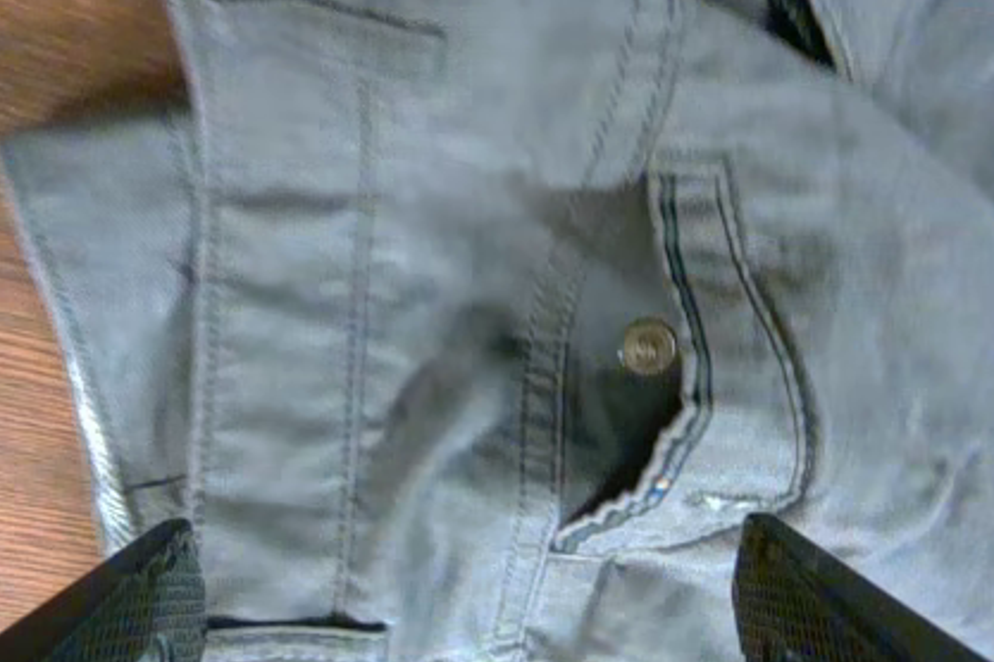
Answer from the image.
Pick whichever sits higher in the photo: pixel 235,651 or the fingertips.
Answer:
The fingertips.
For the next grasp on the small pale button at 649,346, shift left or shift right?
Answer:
right
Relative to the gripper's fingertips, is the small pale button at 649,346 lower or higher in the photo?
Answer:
Higher.
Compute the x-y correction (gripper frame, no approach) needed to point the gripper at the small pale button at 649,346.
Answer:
4.8 centimeters right / 3.7 centimeters down.
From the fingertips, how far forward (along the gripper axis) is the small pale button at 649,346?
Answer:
About 11.4 centimeters.
